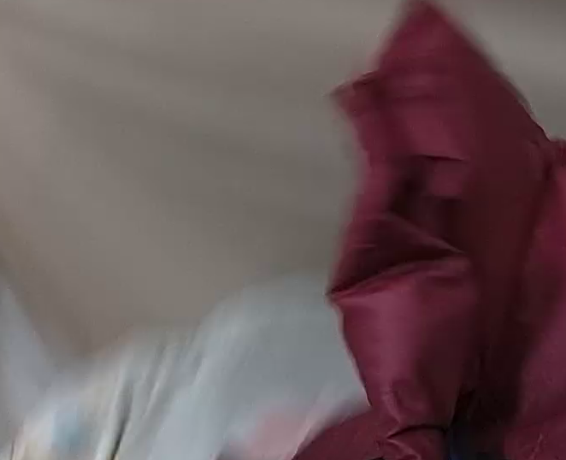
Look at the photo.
Of the spot at pixel [266, 109] and the spot at pixel [8, 40], is the latter farther from the camera? Yes
Out of the spot at pixel [84, 445] and the spot at pixel [54, 115], which is closer in? spot at pixel [54, 115]
What's the spatial distance between the spot at pixel [8, 40] and the spot at pixel [120, 122]? [mm] 192
